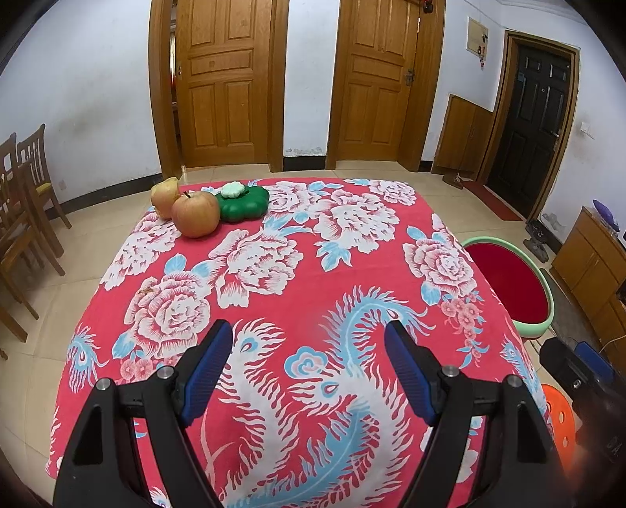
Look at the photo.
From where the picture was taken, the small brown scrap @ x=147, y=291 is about 24.1 centimeters away.
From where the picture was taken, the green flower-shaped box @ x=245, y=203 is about 35.3 centimeters away.
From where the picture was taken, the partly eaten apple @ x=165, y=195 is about 32.3 centimeters away.
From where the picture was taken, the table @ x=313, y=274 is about 28.3 centimeters away.
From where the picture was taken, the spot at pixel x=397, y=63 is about 159.9 centimeters away.
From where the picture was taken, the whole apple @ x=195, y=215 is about 29.0 centimeters away.
